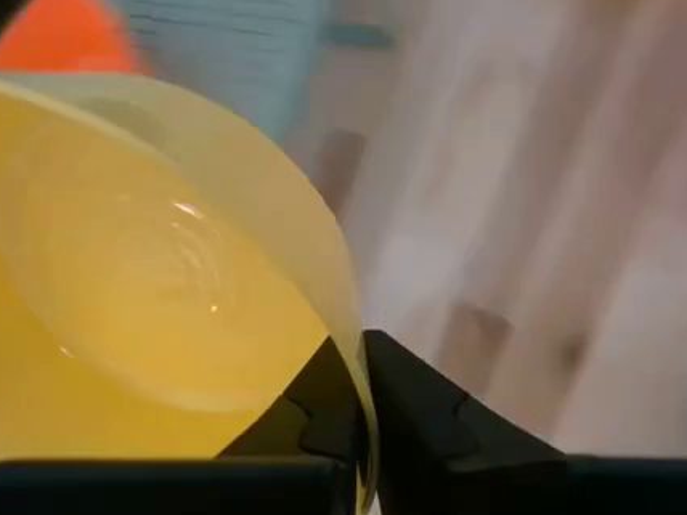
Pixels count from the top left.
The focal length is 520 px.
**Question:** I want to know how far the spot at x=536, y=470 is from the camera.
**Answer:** About 40 mm

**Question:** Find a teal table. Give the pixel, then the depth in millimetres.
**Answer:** I can't find the teal table in this picture.

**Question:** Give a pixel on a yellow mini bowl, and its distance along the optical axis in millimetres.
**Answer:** x=101, y=278, 137 mm

